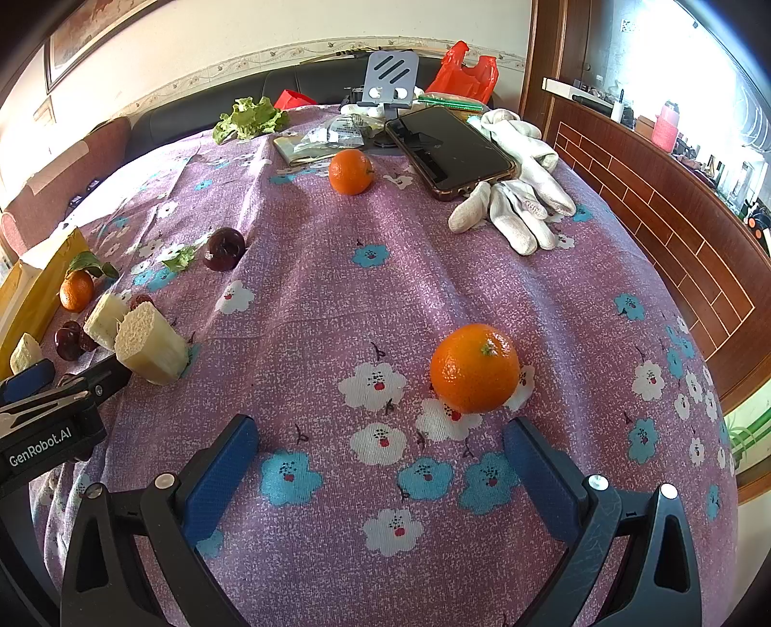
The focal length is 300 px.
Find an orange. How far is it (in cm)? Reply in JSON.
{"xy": [475, 364], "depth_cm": 10.0}
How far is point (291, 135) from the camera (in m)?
0.343
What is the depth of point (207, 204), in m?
0.221
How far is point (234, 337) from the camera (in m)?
0.134
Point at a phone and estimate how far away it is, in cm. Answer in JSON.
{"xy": [451, 155], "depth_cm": 22.2}
